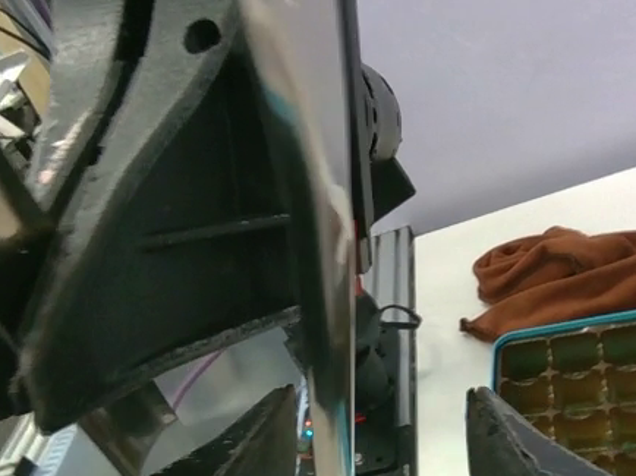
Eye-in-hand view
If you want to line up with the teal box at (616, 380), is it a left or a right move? Right.
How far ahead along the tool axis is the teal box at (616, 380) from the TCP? Close to 208 mm.
